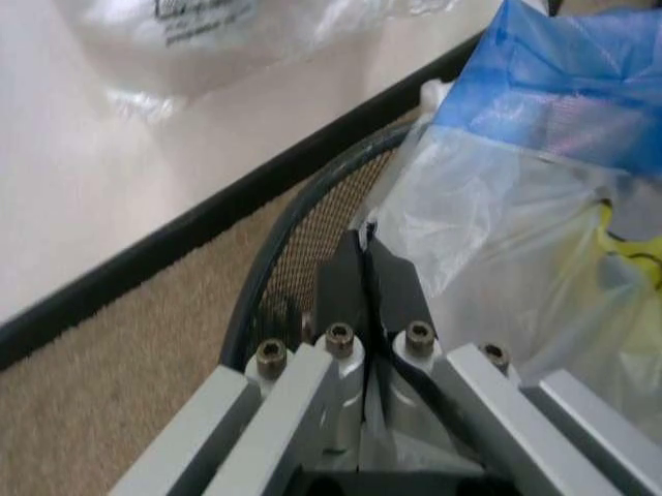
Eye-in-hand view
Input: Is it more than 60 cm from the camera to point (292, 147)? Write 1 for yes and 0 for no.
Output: 0
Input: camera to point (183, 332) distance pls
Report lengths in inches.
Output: Around 15.9 in.
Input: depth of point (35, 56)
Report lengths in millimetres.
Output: Around 238 mm.
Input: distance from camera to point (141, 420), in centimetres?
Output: Around 37.0 cm.
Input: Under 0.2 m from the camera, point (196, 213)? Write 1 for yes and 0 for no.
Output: 0
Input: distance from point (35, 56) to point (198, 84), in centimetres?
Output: Around 11.2 cm.
